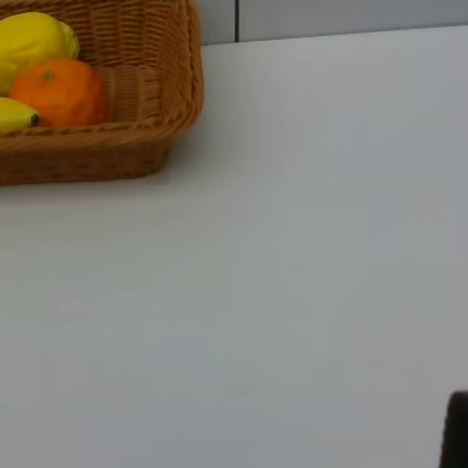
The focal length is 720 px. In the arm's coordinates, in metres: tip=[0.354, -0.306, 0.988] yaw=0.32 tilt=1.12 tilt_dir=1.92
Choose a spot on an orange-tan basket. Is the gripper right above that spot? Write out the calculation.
Orange-tan basket: pixel (17, 159)
Spot straight below the gripper: below the image
Gap right in the image ≈ -0.105 m
Gap up in the image ≈ 0.344 m
Image right, in the arm's axes = (cos(yaw), sin(yaw)) = (cos(0.32), sin(0.32)) = (0.949, 0.315)
Image up, in the arm's axes = (-sin(yaw), cos(yaw)) = (-0.315, 0.949)
Move = gap right · image right + gap up · image up = -0.105 · (0.949, 0.315) + 0.344 · (-0.315, 0.949) = (-0.208, 0.293) m
Goal = tip + move = (0.354, -0.306) + (-0.208, 0.293) = (0.146, -0.013) m
Distance to move = √((-0.208)² + 0.293²) = 0.359 m
Lined up (within 0.02 m)? 0.359 ≥ 0.02, so no
